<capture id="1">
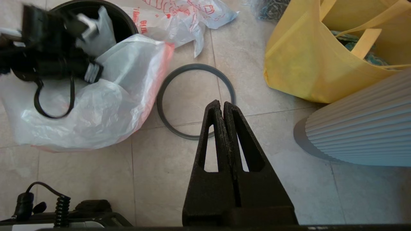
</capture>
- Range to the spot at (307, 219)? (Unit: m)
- 0.602 m
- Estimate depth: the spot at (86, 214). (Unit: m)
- 0.400 m
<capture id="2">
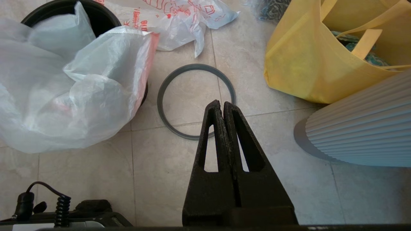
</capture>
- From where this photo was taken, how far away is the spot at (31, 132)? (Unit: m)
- 0.380 m
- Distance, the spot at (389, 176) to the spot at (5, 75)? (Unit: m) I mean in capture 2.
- 1.022 m
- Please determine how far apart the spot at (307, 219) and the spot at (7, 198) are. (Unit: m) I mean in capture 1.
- 0.923 m
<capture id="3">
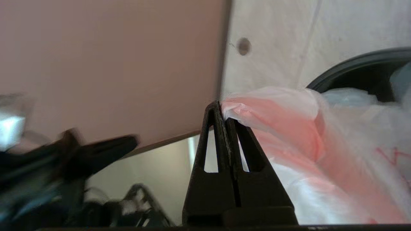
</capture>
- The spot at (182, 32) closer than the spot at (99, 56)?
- no
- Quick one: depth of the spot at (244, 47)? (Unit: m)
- 0.727 m
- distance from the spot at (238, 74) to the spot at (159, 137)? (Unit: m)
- 0.383 m
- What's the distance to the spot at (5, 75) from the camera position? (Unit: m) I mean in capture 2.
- 0.391 m
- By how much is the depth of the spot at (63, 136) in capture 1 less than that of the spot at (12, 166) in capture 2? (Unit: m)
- 0.266 m
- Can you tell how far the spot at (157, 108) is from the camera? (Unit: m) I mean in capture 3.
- 0.711 m
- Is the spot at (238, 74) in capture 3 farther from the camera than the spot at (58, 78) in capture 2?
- yes
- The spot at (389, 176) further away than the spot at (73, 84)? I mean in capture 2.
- yes
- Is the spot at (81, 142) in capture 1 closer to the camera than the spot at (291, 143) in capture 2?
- yes
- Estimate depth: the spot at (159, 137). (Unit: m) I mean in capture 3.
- 0.772 m
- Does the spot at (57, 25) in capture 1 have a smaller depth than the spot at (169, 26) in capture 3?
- yes
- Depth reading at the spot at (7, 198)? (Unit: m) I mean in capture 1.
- 0.635 m
